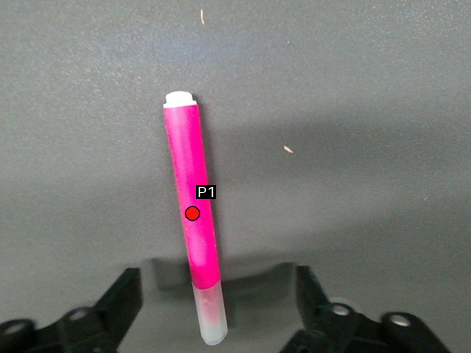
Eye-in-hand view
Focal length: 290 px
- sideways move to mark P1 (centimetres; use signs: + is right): -1.2
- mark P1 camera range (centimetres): 14.1
